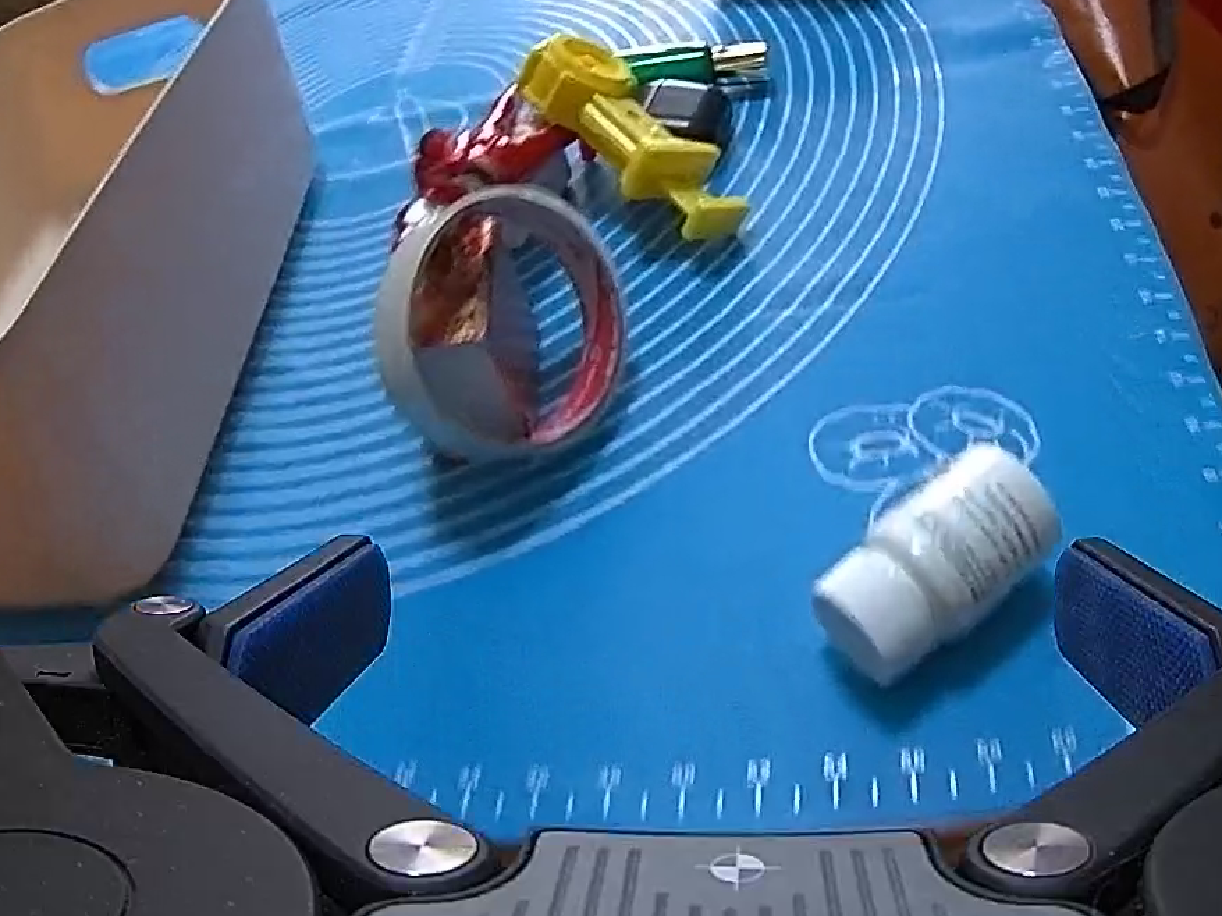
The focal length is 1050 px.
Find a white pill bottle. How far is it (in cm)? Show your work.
Location: (938, 564)
Endpoints: (833, 649), (1034, 476)
Span in pixels = √((1034 - 833)² + (649 - 476)²) = 265 px
Actual span ≈ 7.0 cm
Distance from the camera = focal length · actual span / span in pixels = 1050 · 7.0 / 265 = 27.7 cm
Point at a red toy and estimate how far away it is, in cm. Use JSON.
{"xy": [493, 153], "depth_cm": 37.5}
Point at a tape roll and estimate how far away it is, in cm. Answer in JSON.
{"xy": [500, 341], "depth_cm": 33.0}
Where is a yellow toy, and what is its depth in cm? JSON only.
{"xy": [639, 146], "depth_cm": 39.3}
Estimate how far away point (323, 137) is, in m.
0.51
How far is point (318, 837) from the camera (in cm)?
5.9
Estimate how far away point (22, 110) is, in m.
0.46
